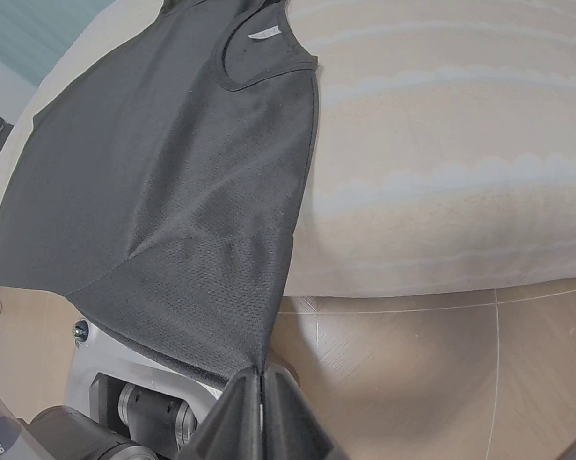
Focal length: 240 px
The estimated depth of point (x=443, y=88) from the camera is 0.139 m.
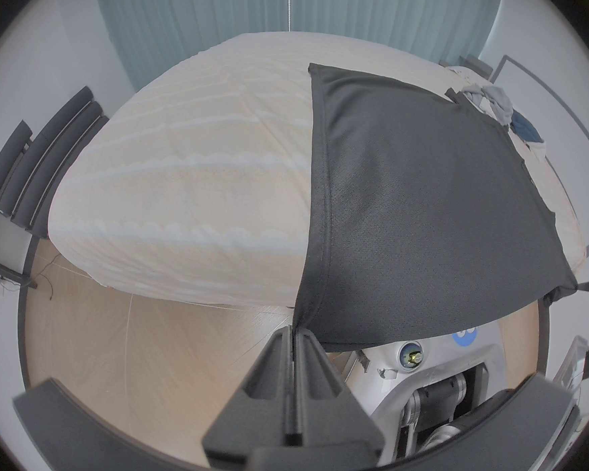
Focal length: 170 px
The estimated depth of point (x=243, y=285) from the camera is 0.164 m.
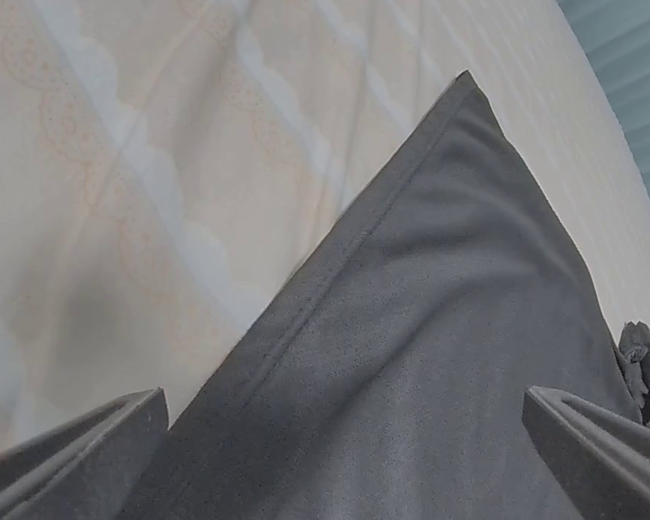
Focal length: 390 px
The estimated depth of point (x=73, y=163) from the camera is 0.109 m.
